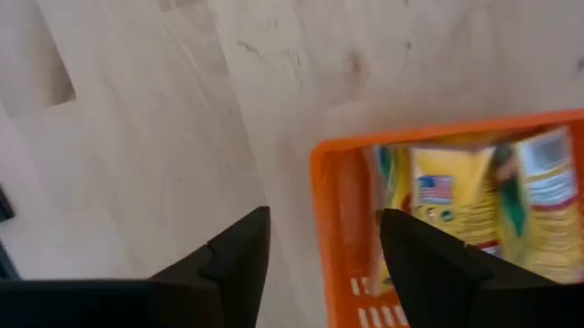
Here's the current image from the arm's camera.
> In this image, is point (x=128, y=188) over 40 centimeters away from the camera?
nope
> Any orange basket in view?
yep
